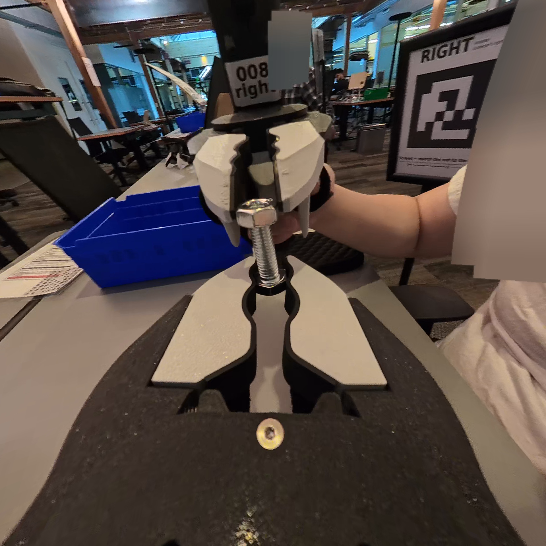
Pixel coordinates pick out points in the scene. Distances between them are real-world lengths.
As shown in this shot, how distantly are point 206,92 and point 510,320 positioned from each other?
6.233 meters

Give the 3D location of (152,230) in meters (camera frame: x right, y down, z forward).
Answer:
(-0.184, -0.065, 0.349)

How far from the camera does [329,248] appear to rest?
0.413 meters

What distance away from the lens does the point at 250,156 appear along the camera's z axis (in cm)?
14.5

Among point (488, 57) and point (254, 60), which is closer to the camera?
point (254, 60)

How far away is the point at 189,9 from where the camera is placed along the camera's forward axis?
4440 millimetres

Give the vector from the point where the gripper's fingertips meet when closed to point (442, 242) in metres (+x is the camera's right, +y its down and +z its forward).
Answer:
(0.237, -0.034, 0.175)

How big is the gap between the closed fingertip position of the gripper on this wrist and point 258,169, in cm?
7.6

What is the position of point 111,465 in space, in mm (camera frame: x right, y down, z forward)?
(-31, 37, 44)

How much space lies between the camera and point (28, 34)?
4.715 metres

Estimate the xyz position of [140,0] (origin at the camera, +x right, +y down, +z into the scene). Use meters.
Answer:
(-2.423, -4.988, 4.201)

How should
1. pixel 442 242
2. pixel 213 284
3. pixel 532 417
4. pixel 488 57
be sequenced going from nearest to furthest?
pixel 213 284 < pixel 532 417 < pixel 442 242 < pixel 488 57

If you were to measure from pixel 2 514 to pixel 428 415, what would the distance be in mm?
325

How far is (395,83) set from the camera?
0.569 meters

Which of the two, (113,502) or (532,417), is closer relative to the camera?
(113,502)

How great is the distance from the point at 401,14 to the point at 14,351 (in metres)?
7.449

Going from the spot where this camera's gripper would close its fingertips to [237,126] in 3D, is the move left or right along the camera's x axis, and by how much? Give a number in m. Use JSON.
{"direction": "left", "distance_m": 0.023}

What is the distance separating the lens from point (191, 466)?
1.74 inches

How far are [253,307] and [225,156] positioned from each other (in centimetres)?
7.7

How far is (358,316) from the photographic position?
0.284 feet

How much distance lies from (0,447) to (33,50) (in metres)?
8.144

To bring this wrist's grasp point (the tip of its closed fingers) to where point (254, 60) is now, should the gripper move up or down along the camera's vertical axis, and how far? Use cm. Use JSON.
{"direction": "up", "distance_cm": 14.5}

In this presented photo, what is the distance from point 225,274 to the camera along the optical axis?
0.109m

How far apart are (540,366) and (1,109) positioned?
10.298 feet

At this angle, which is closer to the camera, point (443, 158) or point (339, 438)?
point (339, 438)

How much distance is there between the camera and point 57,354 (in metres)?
0.306

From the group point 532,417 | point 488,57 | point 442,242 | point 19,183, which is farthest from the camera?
point 19,183
